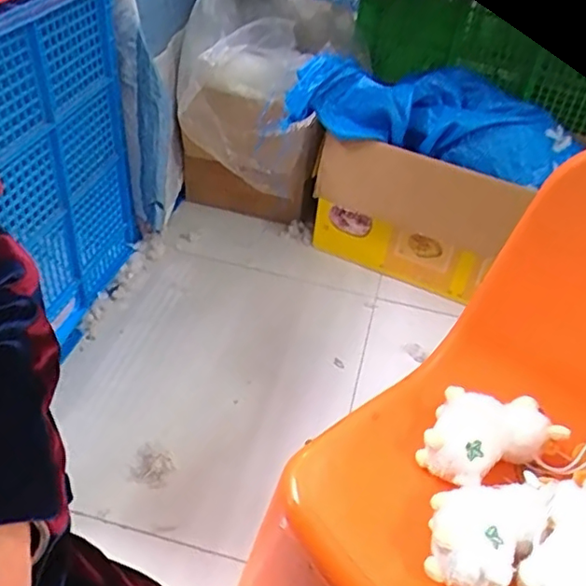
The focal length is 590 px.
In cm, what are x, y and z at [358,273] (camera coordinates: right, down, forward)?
(13.6, -3.9, 122.9)

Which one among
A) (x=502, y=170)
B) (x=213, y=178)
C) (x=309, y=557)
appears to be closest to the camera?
(x=309, y=557)

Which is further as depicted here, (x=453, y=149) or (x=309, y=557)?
(x=453, y=149)

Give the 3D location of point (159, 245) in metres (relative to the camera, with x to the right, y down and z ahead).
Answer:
(-0.267, -0.094, 1.189)

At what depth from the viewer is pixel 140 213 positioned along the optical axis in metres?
1.173

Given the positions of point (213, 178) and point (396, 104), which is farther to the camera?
point (213, 178)

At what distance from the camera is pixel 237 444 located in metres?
0.929

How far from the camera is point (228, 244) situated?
49.80 inches

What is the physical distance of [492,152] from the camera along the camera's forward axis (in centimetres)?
101.1

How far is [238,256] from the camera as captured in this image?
1250 millimetres

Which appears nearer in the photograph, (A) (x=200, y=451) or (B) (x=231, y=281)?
(A) (x=200, y=451)

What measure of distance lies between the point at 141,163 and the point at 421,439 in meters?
0.751

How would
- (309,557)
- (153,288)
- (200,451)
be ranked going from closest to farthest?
(309,557), (200,451), (153,288)

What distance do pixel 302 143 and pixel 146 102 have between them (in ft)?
0.975

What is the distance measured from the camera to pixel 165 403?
964 mm

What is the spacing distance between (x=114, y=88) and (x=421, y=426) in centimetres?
76.2

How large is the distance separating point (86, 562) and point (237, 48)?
0.908 meters

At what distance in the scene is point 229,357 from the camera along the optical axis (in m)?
1.064

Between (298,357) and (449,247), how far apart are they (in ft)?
1.172

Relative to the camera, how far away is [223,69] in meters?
1.171

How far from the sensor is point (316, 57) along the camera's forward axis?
107.3 cm

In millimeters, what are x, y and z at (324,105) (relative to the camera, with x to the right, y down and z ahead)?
(57, -341, 1088)

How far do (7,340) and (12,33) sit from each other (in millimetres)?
577
